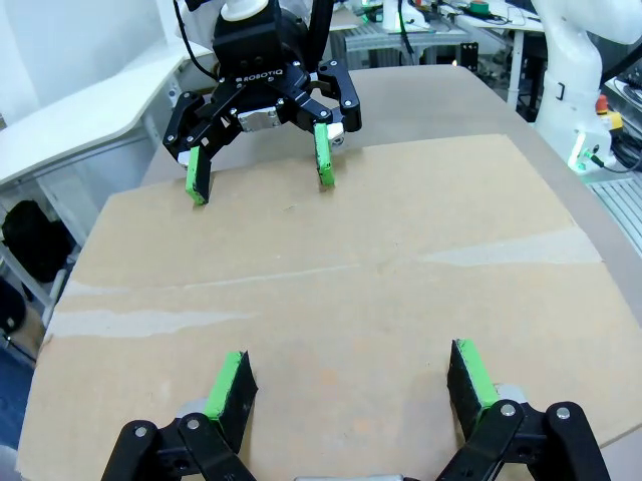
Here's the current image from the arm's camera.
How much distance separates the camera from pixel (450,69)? approx. 648 mm
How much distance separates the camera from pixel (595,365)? approx. 128 mm
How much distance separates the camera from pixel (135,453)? approx. 77 mm
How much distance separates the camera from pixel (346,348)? approx. 154 mm
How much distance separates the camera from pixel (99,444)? approx. 126 mm
